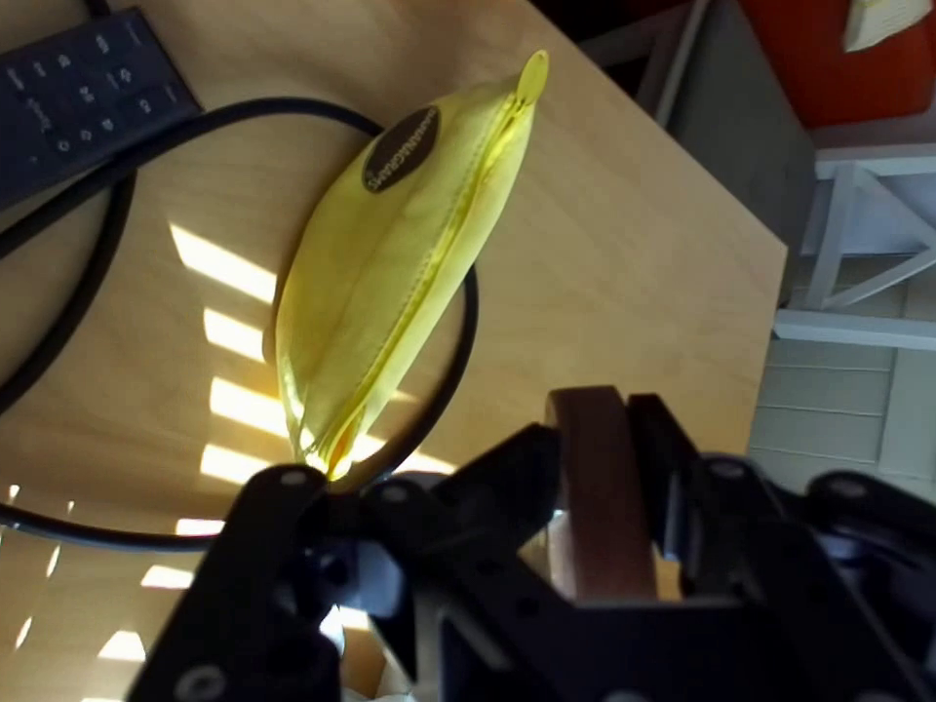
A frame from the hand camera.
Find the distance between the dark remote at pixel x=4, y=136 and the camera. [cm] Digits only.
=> 25
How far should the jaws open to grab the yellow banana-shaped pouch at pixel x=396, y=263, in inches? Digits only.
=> 3
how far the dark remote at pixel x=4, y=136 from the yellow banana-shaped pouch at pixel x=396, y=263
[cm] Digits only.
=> 15
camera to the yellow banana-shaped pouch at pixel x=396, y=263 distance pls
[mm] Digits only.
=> 317
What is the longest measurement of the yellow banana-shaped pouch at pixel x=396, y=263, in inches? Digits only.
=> 7
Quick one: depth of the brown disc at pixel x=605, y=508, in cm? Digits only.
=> 15
